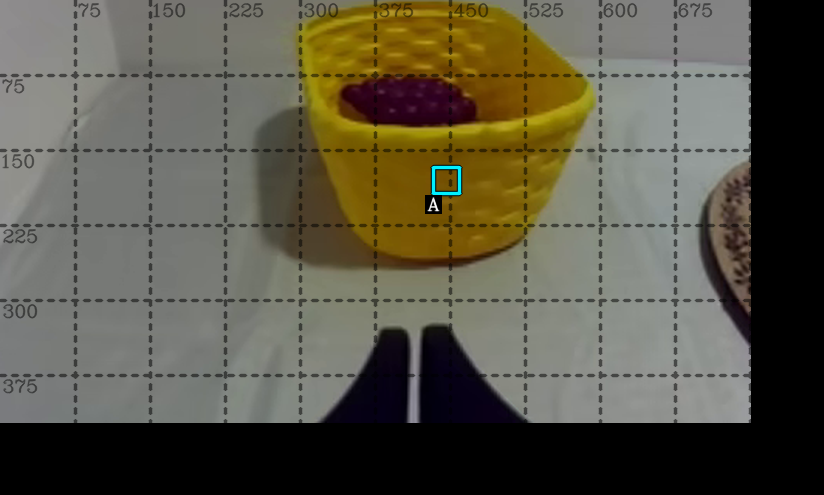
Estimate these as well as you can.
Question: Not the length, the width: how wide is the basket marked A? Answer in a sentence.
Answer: The breadth of the basket marked A is about 0.177 m.

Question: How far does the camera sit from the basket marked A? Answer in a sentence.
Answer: The camera's distance to the basket marked A comes out to 0.362 m.

